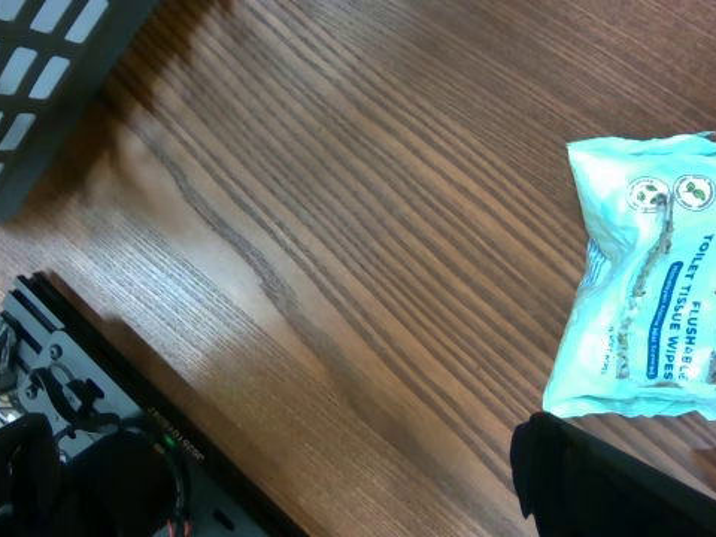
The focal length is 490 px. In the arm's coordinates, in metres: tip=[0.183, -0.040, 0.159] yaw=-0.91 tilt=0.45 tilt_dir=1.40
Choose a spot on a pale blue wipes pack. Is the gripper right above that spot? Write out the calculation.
Pale blue wipes pack: at (657, 284)
Where the gripper would land: (390, 295)
Gap right in the picture ≈ 0.108 m
Gap up in the picture ≈ 0.017 m
Picture right, in the arm's axes = (cos(yaw), sin(yaw)) = (cos(-0.91), sin(-0.91)) = (0.614, -0.790)
Picture up, in the arm's axes = (-sin(yaw), cos(yaw)) = (0.790, 0.614)
Move = gap right * picture right + gap up * picture up = 0.108 * (0.614, -0.790) + 0.017 * (0.790, 0.614) = (0.080, -0.075) m
New position = tip + move = (0.183, -0.040) + (0.080, -0.075) = (0.263, -0.115) m
Length of the move = sqrt(0.080^2 + (-0.075)^2) = 0.110 m
Lined up (within 0.02 m)? 0.110 >= 0.02, so no
